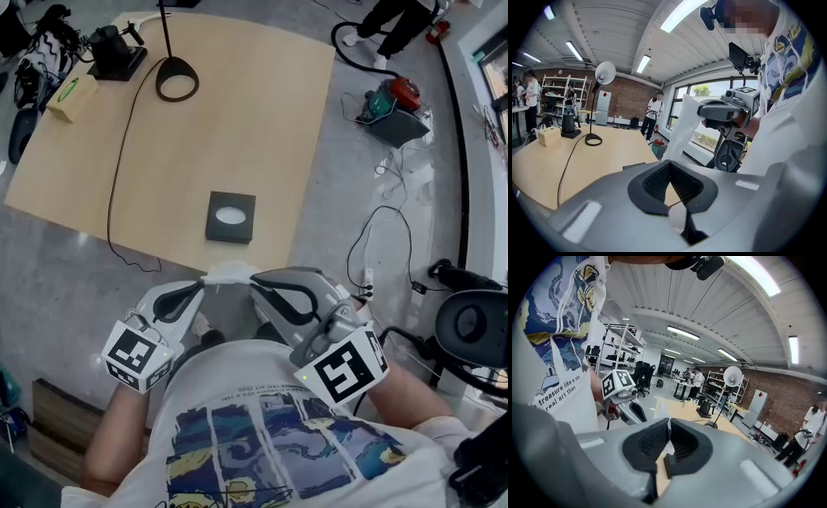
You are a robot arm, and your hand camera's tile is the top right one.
> For my depth test, please say which of the tissue located at (681, 125) and the point at (655, 68) is the farther object.
the point at (655, 68)
> For my depth test, please say which of the point at (629, 134) and the point at (721, 138) is the farther object.
the point at (721, 138)
> For my depth test, please say which of the point at (628, 81) and the point at (698, 133) is the farther object.
the point at (628, 81)
> Find the depth of the point at (707, 145). A rough figure will do.
2.0 m
> Find out if the point at (698, 138) is farther than 3.5 m from the camera
(Y/N)
N
